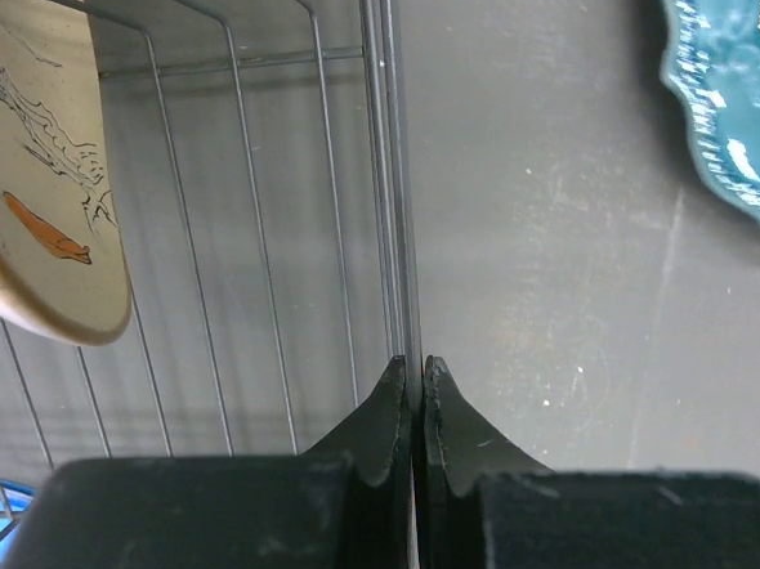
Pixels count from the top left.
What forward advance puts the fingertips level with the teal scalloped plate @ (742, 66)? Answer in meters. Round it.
0.09 meters
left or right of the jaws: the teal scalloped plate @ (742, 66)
right
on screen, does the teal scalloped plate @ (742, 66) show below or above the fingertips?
above
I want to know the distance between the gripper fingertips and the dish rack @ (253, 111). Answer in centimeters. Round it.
12 centimeters
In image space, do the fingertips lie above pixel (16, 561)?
yes
